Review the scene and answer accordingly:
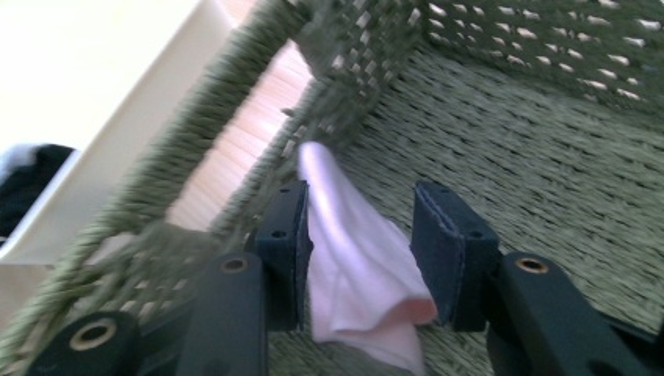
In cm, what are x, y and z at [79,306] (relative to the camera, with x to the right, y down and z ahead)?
(-7.8, 3.7, 10.5)

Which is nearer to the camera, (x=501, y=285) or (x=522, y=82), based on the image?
(x=501, y=285)

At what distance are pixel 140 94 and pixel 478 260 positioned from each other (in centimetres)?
18.2

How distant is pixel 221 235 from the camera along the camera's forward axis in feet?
0.47

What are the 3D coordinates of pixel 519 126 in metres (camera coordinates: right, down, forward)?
(0.101, -0.033, 0.182)

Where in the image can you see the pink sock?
[353,259]

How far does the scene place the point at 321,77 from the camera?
14.6 cm

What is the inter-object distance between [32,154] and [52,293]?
135 mm

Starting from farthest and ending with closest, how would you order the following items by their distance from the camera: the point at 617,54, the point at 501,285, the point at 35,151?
1. the point at 35,151
2. the point at 617,54
3. the point at 501,285

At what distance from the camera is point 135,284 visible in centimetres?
11.8

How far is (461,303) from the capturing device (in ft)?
0.25

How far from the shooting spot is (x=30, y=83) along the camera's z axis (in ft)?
0.87

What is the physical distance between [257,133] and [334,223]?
13.8 cm

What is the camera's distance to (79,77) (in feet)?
0.86

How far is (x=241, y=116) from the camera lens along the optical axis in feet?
0.80

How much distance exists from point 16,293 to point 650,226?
0.40 m

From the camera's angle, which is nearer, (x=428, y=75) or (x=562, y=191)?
(x=562, y=191)

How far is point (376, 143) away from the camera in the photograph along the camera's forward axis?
0.664 feet
